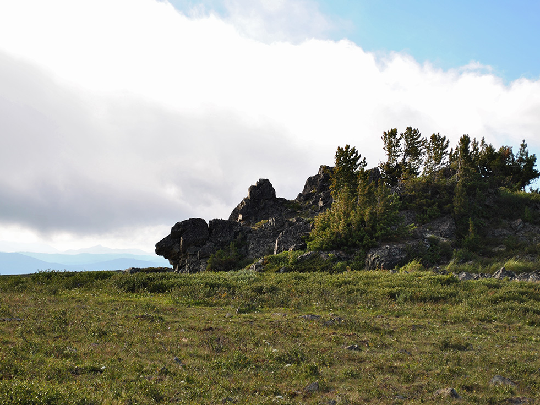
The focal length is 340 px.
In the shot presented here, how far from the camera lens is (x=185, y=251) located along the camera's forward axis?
42794 millimetres

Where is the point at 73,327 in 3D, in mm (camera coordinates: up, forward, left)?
(-4738, 12551, 7455)

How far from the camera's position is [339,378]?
9.28 meters

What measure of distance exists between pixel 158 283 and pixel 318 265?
14.2m

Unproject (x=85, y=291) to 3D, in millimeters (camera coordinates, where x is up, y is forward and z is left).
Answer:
(-5895, 21780, 12125)

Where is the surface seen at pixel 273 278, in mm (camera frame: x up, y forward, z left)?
(-5954, 26505, -241)

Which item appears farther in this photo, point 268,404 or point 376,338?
point 376,338

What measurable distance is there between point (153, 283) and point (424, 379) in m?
19.0

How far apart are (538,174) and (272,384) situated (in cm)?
6967

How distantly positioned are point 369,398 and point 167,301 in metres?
14.0

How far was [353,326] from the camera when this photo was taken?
1451cm

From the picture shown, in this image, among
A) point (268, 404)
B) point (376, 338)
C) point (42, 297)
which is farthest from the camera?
point (42, 297)

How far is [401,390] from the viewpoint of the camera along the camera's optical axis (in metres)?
8.60

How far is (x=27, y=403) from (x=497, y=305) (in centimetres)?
2008

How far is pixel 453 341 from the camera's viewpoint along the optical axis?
12491mm

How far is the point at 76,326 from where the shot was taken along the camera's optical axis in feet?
41.9

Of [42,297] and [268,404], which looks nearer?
[268,404]

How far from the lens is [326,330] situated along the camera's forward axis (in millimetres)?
14009

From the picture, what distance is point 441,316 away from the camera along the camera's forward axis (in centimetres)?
1690

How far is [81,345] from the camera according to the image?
35.0 ft

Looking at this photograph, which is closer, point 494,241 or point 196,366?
point 196,366

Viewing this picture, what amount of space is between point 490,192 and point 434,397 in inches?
1937

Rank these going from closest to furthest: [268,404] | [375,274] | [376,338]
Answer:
[268,404] < [376,338] < [375,274]
